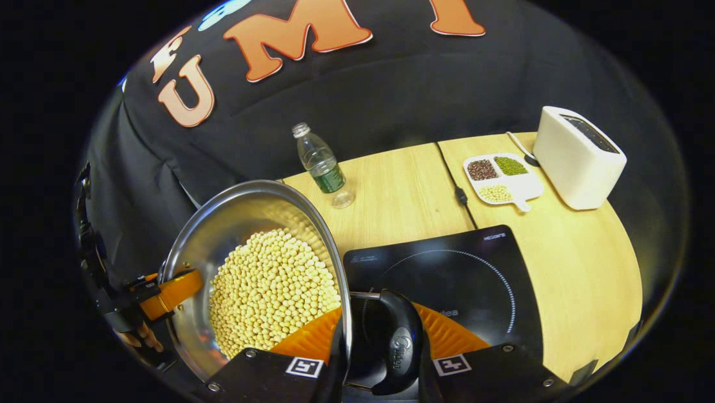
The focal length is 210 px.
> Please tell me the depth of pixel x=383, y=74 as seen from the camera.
416mm
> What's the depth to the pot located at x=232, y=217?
212mm
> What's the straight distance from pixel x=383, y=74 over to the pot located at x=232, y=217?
472mm
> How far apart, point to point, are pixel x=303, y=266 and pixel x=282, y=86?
505mm
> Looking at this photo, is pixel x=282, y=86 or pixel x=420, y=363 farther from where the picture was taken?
pixel x=282, y=86
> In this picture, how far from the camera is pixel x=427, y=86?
429mm
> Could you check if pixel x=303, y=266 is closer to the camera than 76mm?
no
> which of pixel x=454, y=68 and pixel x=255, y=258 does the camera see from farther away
pixel x=454, y=68
